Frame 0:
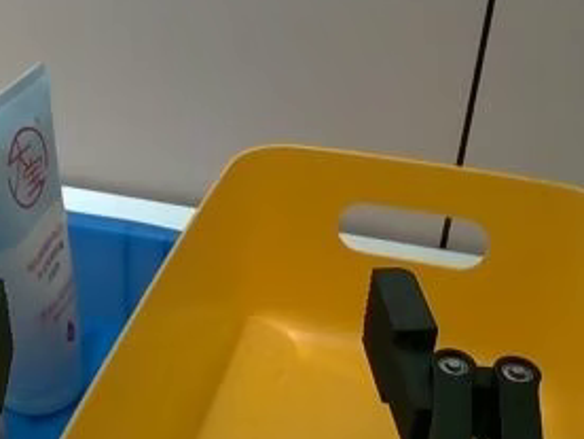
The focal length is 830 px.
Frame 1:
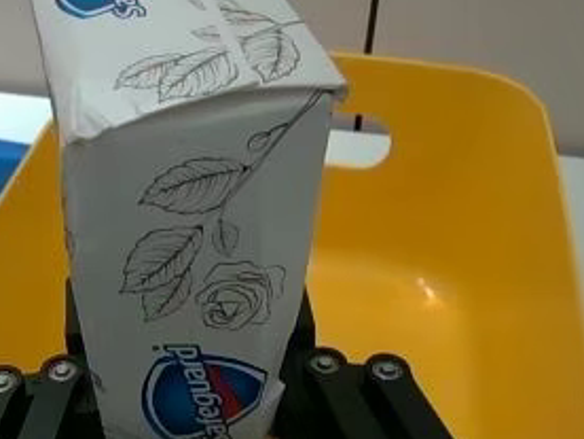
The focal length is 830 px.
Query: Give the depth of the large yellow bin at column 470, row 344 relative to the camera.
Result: about 0.387 m
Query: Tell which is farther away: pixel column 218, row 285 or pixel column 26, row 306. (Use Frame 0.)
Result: pixel column 218, row 285
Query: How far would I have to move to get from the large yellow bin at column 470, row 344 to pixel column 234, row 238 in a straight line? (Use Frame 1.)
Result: about 0.289 m
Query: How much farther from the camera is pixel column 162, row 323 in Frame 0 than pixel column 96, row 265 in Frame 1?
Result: 0.240 m
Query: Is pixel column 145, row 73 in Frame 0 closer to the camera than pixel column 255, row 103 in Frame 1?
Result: no
